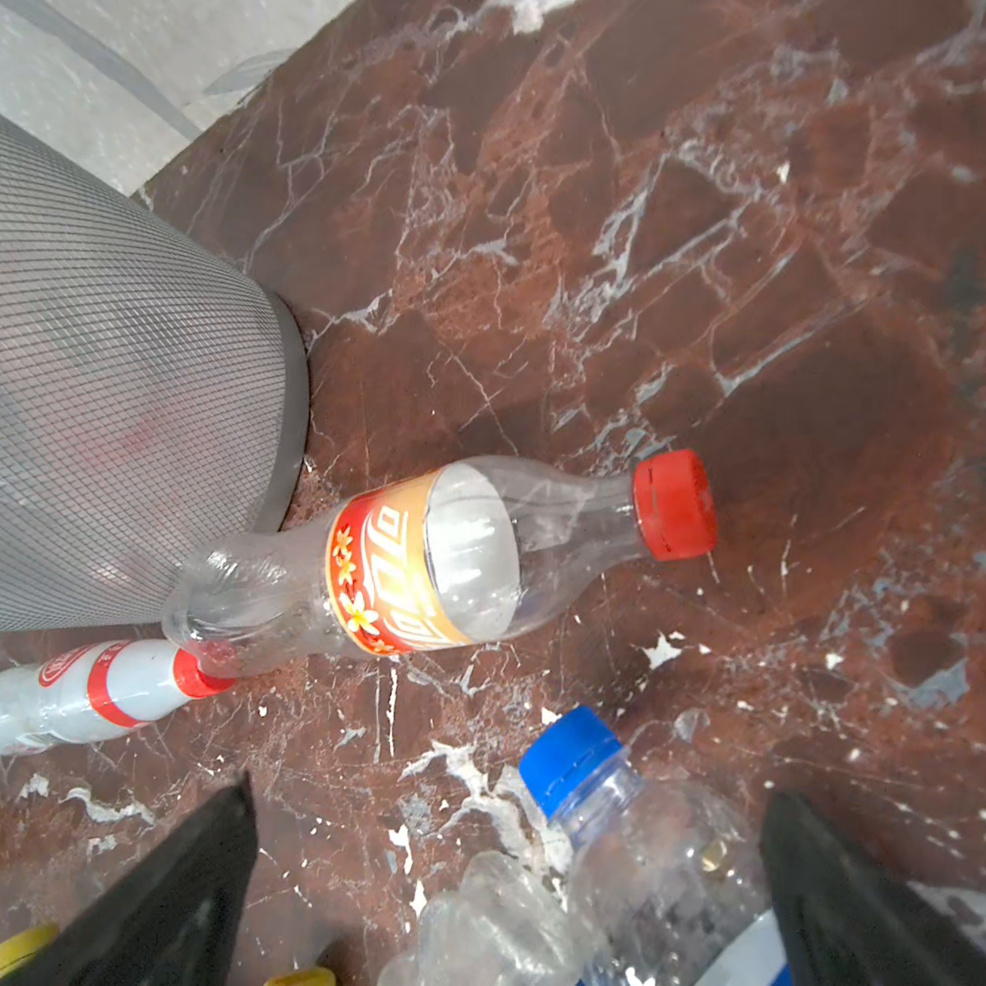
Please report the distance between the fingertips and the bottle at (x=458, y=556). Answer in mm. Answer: ~88 mm
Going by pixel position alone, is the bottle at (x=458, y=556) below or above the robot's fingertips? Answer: above
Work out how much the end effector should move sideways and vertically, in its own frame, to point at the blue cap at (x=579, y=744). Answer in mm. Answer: right by 24 mm / down by 45 mm
